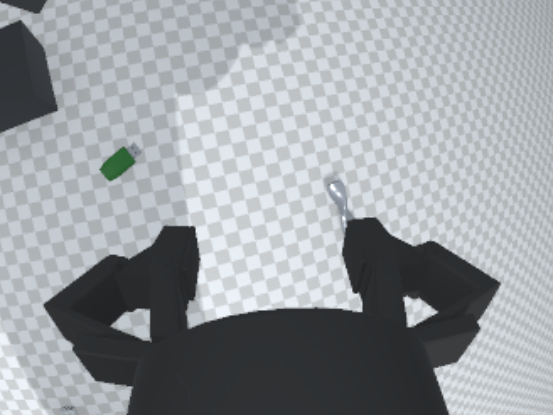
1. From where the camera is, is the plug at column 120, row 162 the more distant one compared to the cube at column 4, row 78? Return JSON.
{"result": true}
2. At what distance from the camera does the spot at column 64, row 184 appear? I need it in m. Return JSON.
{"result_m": 0.209}
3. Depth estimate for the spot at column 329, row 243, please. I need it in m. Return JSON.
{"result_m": 0.267}
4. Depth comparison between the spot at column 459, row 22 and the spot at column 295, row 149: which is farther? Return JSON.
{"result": "spot at column 459, row 22"}
